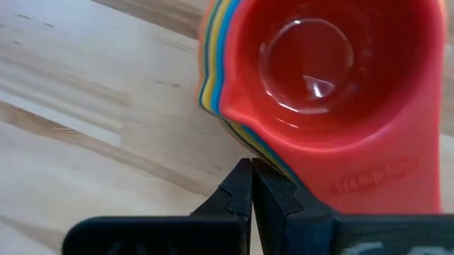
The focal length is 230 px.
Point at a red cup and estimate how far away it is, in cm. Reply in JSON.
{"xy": [333, 86], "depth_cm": 12.9}
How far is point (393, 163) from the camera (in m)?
0.091
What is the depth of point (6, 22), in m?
0.152
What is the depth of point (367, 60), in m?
0.114
